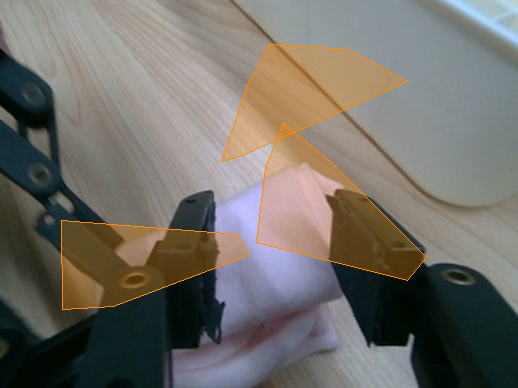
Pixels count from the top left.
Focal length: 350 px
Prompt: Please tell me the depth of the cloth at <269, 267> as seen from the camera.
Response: 11.1 cm

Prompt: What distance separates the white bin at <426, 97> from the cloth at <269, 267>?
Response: 8.4 cm

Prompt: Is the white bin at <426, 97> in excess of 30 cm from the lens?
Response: no

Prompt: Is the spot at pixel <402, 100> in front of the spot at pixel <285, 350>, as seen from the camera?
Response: no

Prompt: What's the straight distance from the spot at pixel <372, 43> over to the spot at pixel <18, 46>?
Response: 22.3 cm

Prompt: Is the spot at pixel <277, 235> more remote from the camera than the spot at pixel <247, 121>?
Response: no

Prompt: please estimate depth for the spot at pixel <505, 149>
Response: 11.9 cm

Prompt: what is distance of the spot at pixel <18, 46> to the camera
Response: 22.3 cm

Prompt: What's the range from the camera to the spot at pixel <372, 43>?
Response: 13.9 cm

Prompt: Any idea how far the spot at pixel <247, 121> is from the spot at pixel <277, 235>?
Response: 8.7 cm

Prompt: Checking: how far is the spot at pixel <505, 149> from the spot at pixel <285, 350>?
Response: 9.8 cm

